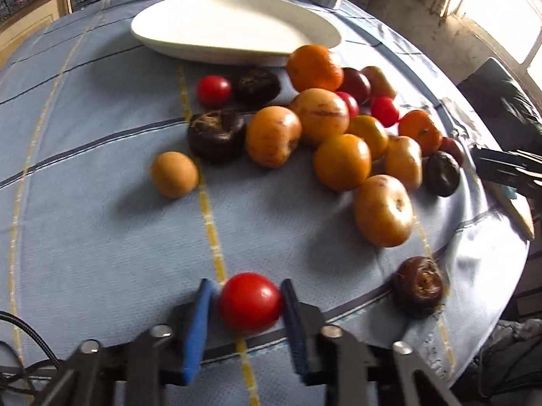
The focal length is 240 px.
> Set the gripper width for the red tomato located at column 250, row 302: how wide is it (mm)?
30
> how far away is the red tomato located at column 250, row 302 from the tablecloth located at column 92, row 224
Give it in mm.
110
> How far into the scene is the tablecloth located at column 92, row 224, counting from the camera (mm)?
133
> Work out how far the red tomato located at column 250, row 302 is from the camera's viewpoint. Give it in mm.
102
